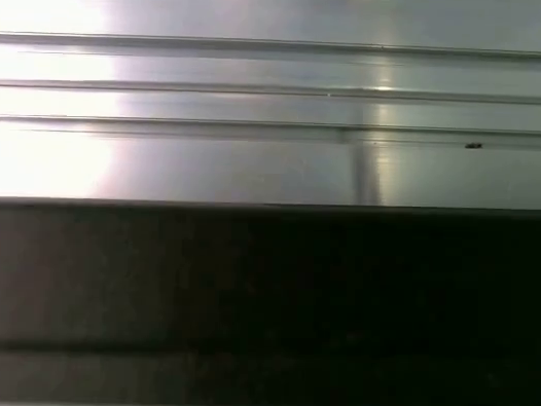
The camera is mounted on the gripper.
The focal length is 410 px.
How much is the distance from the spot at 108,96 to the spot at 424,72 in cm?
approx 15.9 cm
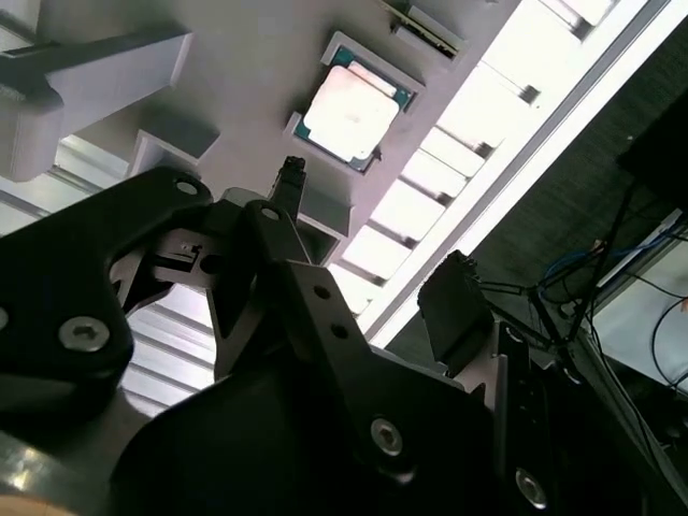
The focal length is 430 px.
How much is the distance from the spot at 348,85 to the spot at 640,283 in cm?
approx 123.8 cm
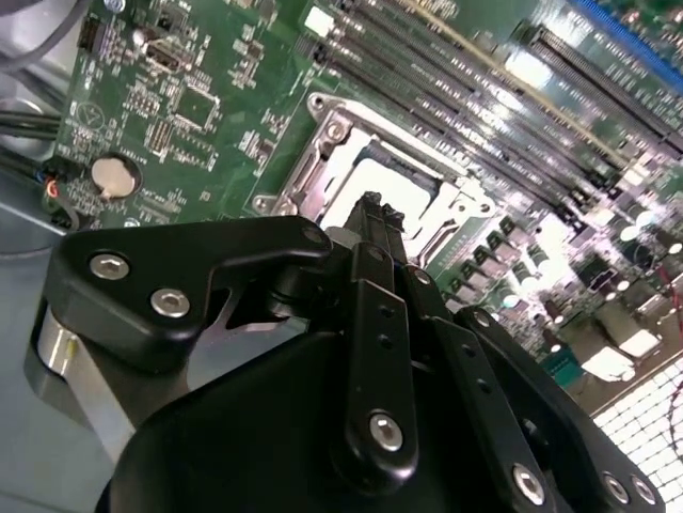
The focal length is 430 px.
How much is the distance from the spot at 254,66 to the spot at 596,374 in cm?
approx 22.8 cm
